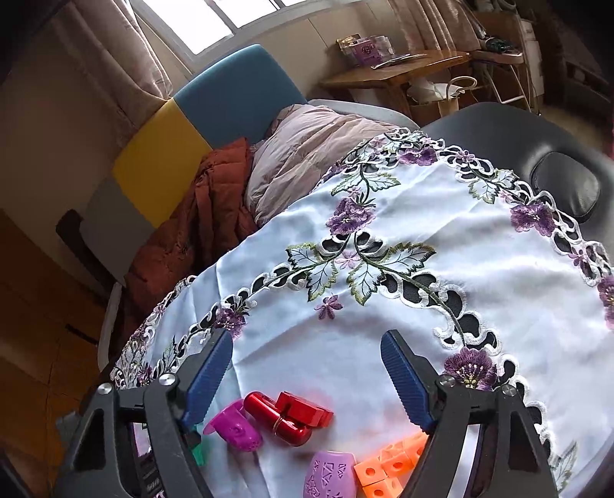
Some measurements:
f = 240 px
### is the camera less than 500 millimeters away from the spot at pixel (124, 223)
no

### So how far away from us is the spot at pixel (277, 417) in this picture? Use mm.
Looks like 172 millimeters.

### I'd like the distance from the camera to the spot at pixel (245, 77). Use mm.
Its depth is about 600 millimeters.

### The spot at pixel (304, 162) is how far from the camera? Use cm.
The depth is 44.5 centimeters.

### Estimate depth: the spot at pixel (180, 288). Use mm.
Its depth is about 431 millimeters.

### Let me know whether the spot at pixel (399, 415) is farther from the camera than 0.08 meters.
yes

